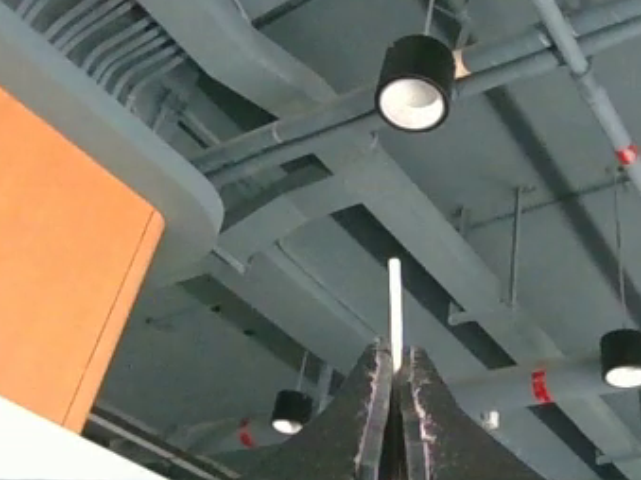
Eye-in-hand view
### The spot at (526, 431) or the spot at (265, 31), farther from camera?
spot at (526, 431)

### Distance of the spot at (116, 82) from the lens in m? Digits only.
2.16

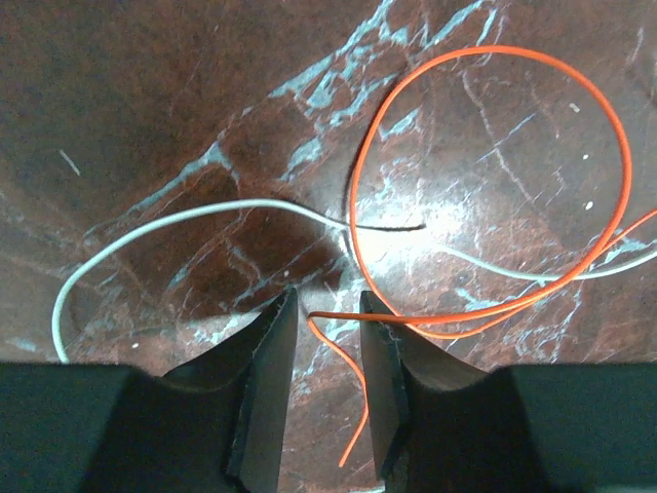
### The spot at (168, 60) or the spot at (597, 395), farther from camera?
spot at (168, 60)

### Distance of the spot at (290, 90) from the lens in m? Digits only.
0.12

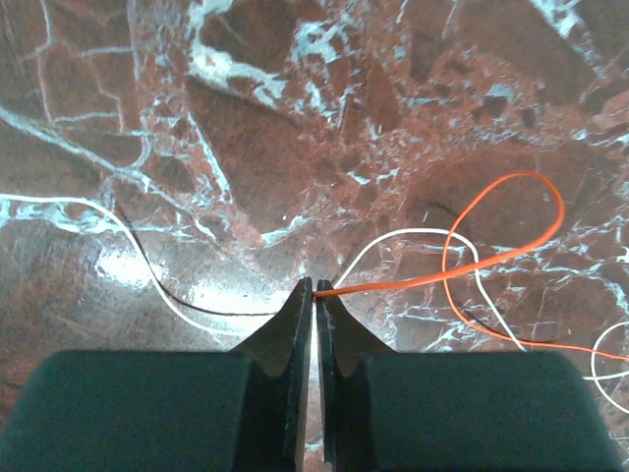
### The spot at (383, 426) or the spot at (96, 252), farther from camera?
spot at (96, 252)

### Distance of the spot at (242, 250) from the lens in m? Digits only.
0.24

